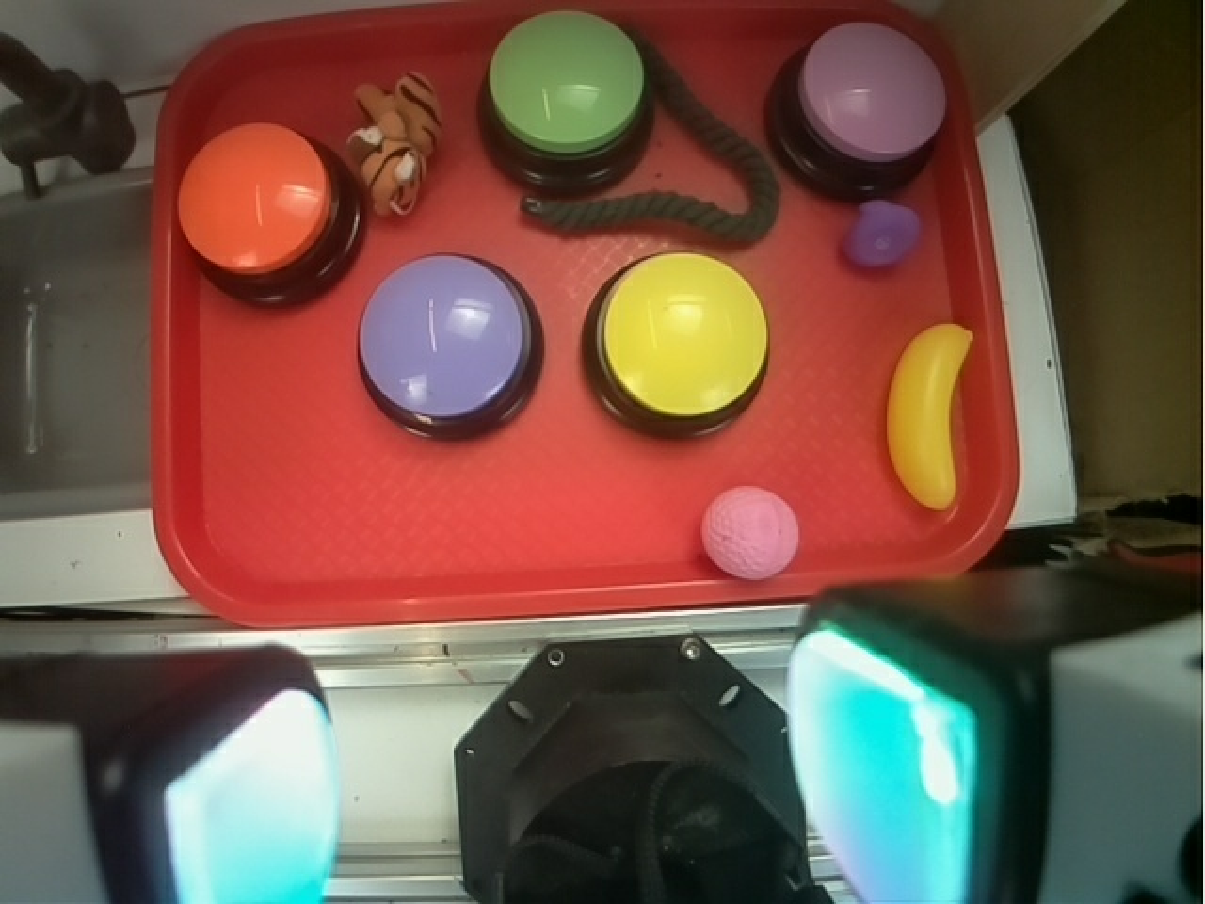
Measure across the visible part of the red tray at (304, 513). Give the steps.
Real span ≈ 41.0 cm
Edge pixels: (153, 326), (997, 284)
Span in pixels = √((997 − 153)² + (326 − 284)²) = 845 px
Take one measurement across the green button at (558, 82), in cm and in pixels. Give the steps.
Real span ≈ 7.0 cm
Edge pixels: (490, 82), (642, 82)
Span in pixels = 642 − 490 = 152 px
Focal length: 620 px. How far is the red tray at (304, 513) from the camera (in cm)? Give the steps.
Distance from the camera = focal length × real span ÷ span in pixels = 620 × 41.0 ÷ 845 = 30.1 cm
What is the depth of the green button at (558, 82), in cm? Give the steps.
Distance from the camera = focal length × real span ÷ span in pixels = 620 × 7.0 ÷ 152 = 28.6 cm
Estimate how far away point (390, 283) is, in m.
0.275
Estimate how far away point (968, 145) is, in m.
0.298
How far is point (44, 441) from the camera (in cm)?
30.4
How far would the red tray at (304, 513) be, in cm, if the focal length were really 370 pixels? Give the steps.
Distance from the camera = focal length × real span ÷ span in pixels = 370 × 41.0 ÷ 845 = 18.0 cm
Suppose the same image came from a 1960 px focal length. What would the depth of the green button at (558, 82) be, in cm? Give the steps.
Distance from the camera = focal length × real span ÷ span in pixels = 1960 × 7.0 ÷ 152 = 90.3 cm
